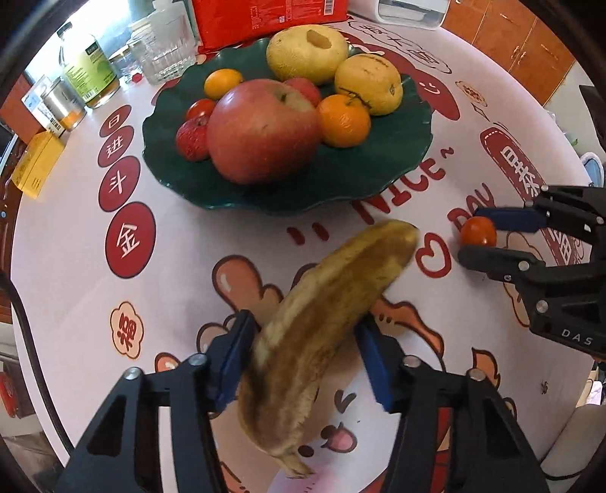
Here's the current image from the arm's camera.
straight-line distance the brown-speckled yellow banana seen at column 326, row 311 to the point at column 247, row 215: 82 millimeters
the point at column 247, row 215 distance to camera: 143 millimeters
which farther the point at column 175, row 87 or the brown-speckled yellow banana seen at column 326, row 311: the point at column 175, row 87
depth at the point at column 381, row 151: 144 millimeters
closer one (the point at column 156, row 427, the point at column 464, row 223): the point at column 156, row 427
